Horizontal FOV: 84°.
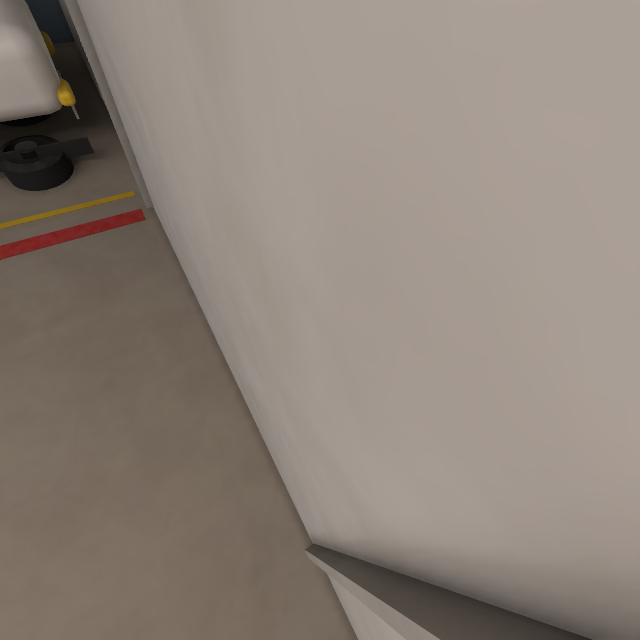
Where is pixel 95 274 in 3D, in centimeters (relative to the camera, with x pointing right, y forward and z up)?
(-120.1, 189.0, 24.3)

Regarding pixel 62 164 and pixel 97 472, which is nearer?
pixel 97 472

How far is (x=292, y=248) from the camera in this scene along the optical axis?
0.315m

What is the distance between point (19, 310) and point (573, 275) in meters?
2.253

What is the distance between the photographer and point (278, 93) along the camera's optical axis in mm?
228

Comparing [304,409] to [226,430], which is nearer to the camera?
[304,409]

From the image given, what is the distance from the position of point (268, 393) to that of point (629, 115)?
80.1 centimetres

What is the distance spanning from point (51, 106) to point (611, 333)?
107.65 inches

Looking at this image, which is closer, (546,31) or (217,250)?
(546,31)

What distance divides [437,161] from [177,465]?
1616 mm

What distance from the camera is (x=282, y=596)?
1.285 metres

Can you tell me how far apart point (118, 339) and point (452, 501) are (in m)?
1.828

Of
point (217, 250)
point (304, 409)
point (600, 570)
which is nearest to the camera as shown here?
point (600, 570)

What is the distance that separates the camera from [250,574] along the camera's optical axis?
1.308 meters

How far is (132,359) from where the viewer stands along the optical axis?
5.493ft

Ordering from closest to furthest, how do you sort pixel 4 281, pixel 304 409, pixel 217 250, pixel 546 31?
pixel 546 31 < pixel 304 409 < pixel 217 250 < pixel 4 281

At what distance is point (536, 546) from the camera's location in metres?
0.175

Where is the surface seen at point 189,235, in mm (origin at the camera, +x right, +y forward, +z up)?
(-374, 1013, 242)

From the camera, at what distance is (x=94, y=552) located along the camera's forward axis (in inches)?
50.78

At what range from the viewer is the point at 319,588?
4.295 ft

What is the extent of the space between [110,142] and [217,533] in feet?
8.350

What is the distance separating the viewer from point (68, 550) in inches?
50.57

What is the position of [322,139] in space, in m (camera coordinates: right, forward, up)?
(0.001, 0.203, 0.104)
